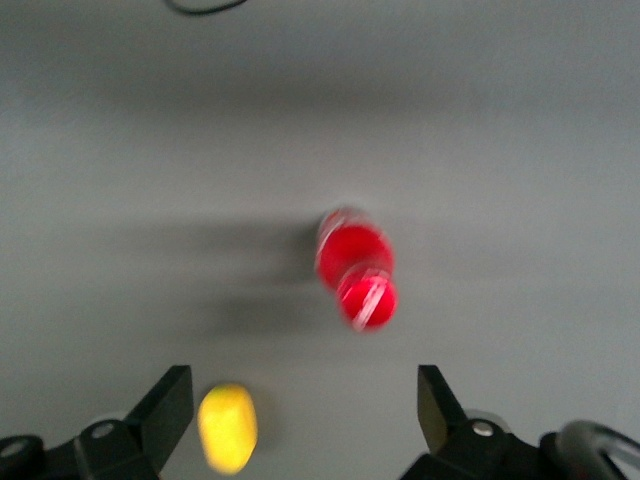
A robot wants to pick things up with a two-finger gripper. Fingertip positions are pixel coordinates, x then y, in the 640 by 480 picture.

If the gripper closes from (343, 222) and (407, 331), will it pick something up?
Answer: Yes

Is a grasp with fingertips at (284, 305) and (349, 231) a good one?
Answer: No

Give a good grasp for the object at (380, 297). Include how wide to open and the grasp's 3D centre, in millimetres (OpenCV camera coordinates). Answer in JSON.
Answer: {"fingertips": [[326, 317], [391, 242]], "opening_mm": 53, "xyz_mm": [18, 21, 206]}

